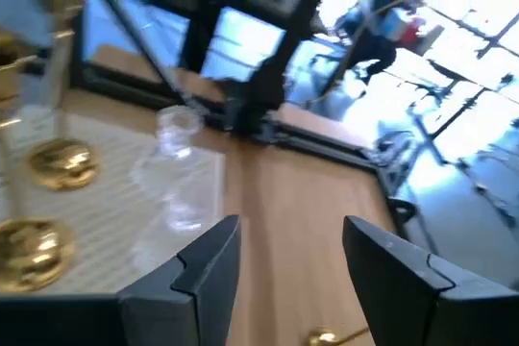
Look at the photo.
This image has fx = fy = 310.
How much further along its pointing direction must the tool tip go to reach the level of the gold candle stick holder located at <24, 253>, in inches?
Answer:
Roughly 4.2 inches ahead of the tips.
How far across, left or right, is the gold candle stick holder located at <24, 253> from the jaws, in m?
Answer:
Around 0.200 metres left.
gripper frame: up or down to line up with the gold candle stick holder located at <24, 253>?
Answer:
Move down.
